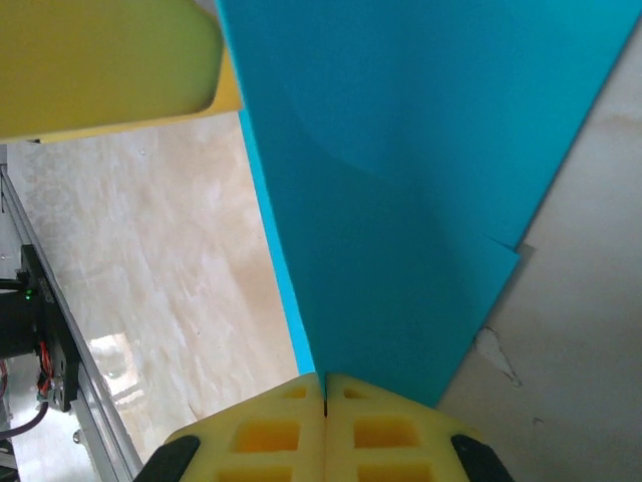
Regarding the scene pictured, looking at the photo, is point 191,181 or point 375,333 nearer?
point 375,333

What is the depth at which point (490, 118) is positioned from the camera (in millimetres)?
68

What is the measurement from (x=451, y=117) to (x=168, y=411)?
19.3cm

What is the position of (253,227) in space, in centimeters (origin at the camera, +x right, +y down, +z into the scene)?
(-2.2, -0.6, 13.1)

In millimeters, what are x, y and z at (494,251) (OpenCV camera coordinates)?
(32, 1, 73)

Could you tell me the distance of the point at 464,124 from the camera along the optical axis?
2.76 inches

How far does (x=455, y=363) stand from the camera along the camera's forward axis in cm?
8.2

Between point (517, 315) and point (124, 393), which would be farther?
point (124, 393)

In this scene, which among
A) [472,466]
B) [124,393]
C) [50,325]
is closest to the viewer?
[472,466]

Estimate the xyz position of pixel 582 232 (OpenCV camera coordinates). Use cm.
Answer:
(4.3, -0.2, 6.5)

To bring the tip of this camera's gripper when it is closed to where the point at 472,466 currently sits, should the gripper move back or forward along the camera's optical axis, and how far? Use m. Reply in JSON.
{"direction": "back", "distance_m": 0.037}

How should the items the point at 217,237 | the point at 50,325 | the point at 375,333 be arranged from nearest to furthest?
the point at 375,333 → the point at 217,237 → the point at 50,325

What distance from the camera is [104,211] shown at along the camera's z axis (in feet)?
0.795

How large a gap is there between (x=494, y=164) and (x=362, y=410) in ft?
0.166

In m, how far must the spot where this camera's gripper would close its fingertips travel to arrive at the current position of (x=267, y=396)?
0.019

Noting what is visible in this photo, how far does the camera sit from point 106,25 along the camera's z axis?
0.174ft

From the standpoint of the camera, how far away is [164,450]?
0.061m

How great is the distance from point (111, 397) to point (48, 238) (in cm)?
18.9

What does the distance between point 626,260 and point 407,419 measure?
0.044m

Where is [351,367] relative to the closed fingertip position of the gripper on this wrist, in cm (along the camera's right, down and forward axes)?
(0.6, -0.8, -0.4)

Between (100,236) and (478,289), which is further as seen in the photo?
(100,236)

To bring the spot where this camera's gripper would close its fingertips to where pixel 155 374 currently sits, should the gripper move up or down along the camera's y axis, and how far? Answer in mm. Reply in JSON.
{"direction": "down", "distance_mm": 32}

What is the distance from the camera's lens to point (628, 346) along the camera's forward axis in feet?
0.201

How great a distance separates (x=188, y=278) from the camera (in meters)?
0.168

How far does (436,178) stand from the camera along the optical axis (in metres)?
0.074
